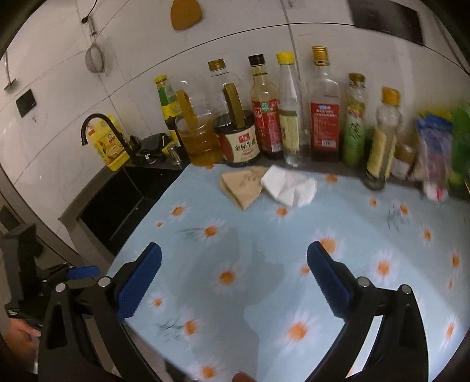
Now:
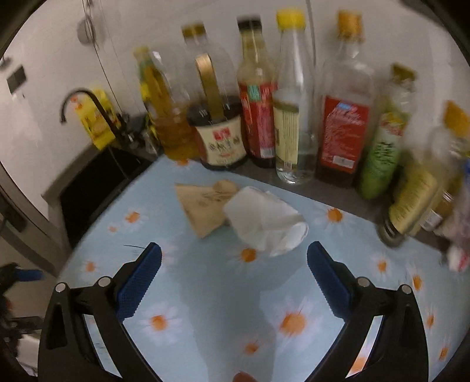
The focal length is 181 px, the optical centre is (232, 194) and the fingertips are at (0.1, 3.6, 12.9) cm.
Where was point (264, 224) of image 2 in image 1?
[290, 187]
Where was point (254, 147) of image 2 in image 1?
[266, 145]
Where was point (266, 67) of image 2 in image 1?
[270, 88]
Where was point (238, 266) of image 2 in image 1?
[277, 219]
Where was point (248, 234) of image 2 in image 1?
[281, 195]
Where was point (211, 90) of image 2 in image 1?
[236, 105]
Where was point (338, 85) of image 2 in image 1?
[317, 94]
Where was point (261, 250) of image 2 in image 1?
[290, 206]
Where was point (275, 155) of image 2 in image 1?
[283, 147]
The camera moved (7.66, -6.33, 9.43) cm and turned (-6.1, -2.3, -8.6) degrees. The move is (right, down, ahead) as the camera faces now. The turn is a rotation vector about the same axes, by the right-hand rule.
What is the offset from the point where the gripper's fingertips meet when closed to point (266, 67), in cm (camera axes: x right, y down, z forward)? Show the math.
Same point in image 1: (270, 88)
Lens distortion: too large to triangulate
Depth ~ 19.0 cm
Right of the camera ~ 4.4 cm
Down from the camera ~ -16.6 cm
From the fingertips = (right, down, depth) - fingertips = (4.4, -16.6, 19.0) - (0.1, 3.6, 12.9) = (4.3, -20.2, 6.1) cm
Between the fingers? no
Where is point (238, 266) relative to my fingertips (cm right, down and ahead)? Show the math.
Same point in image 1: (277, 219)
Lens distortion: small
Corrected for the turn = (277, 219) rotated by (6.1, 2.3, 8.6) degrees = (281, 207)
Parallax in y = 207 - 266 = -59 px
Pixels from centre = 207 - 194 = 13 px
Depth = (focal length * move down - pixels from centre * move ahead) / parallax = (181 * (-6.33) - 13 * 9.43) / (-59) = (-1145.73 - 122.59) / (-59) = -1268.32 / (-59) = 21.5 cm
Right of the camera ~ 0.7 cm
Down from the camera ~ 8.9 cm
From the fingertips = (right, down, depth) - fingertips = (0.7, 8.9, 21.5) - (0.1, 3.6, 12.9) = (0.6, 5.3, 8.6) cm
Between the fingers? no
